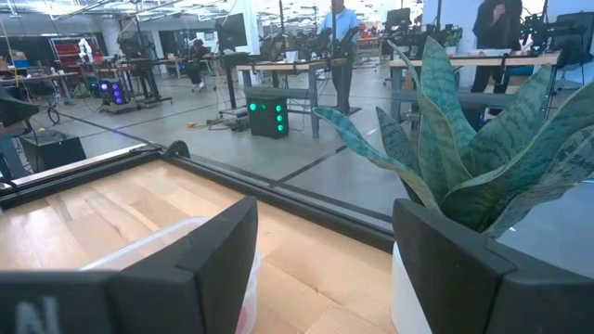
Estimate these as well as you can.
What side-to-side motion aligns the claw with the white pot @ <409, 319>, in centimeters? Number only. Count right as positive. -> +8.6
In the tool frame, what's the up-or-down component of the offset to the white pot @ <409, 319> from the tool axis, in centimeters? Number only. Count down as positive. -> +15.6
For alignment with the green leaf @ <508, 133>, how much vertical motion in the tool frame does the gripper need, in centimeters? Number only. Count down as positive. -> -0.6
